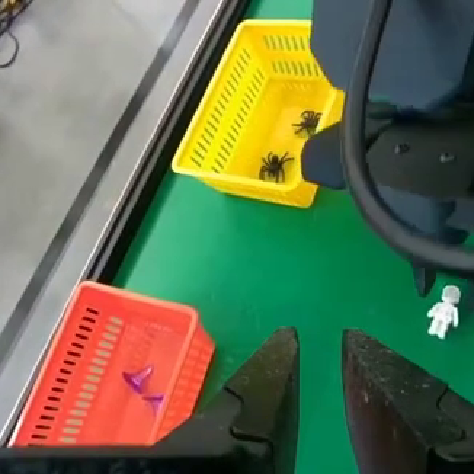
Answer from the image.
(1) In the wrist-mounted camera's picture, how far above or below the tool's aim does the orange basket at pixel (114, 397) appear (mm)?
Solution: 170 down
(2) Along the approach direction, how far must the gripper still advance to reach the small black spider at pixel (275, 162) (mm)?
Solution: 311
(3) How much more must the gripper move forward for its fingers to be level with the orange basket (mm)?
Solution: 218
(4) Would you say the orange basket is left or right of the gripper?
Solution: left
(5) Compute the lateral displacement of the small black spider at pixel (275, 162) from the center of the fingertips. (Unit: mm)
Solution: 13 to the left
